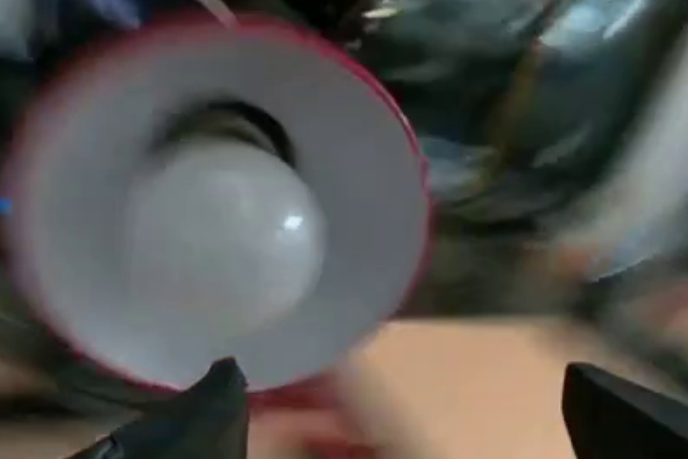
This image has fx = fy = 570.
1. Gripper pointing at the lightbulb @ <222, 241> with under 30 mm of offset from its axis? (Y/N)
N
